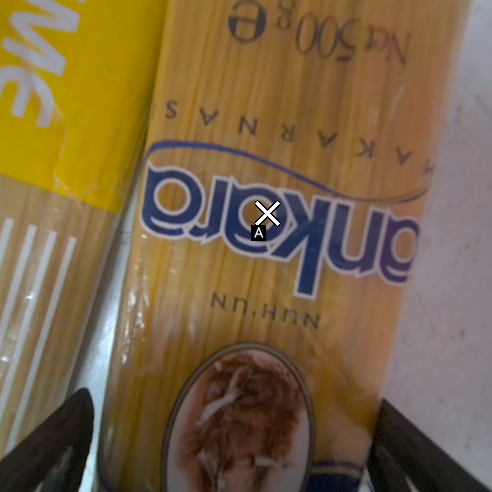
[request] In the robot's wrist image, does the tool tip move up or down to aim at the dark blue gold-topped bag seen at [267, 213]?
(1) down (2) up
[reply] 2
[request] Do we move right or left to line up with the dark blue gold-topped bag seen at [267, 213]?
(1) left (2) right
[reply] 2
